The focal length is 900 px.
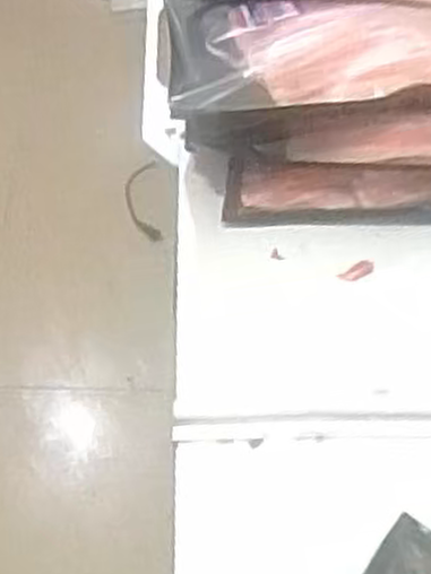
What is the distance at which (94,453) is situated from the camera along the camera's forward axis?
1.695 m

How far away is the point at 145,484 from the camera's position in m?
1.654

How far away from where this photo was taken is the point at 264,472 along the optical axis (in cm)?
60.1

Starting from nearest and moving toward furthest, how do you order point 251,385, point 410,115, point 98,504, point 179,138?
1. point 251,385
2. point 410,115
3. point 179,138
4. point 98,504

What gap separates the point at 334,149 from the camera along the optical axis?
2.332 feet

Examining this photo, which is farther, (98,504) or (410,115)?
(98,504)

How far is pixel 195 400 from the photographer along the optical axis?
63.2 cm

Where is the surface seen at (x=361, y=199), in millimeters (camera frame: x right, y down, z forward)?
(115, -70, 721)

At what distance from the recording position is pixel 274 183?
0.722 metres

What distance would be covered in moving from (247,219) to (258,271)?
51mm

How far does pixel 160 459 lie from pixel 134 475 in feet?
0.187

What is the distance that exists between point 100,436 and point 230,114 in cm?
112.0

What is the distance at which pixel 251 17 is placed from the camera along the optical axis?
77.4 centimetres

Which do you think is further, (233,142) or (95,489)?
(95,489)

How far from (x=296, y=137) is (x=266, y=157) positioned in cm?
2.9

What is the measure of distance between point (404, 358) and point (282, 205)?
6.33 inches

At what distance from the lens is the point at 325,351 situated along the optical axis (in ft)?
2.138

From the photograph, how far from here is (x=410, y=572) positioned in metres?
0.544

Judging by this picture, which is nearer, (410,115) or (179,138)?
(410,115)

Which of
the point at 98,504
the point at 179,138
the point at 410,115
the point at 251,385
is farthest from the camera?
the point at 98,504

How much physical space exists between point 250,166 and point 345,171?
0.074 meters

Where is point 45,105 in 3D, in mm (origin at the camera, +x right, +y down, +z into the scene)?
(-454, -486, 2371)

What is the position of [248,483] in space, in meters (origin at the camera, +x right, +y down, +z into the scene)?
(0.021, 0.130, 0.599)
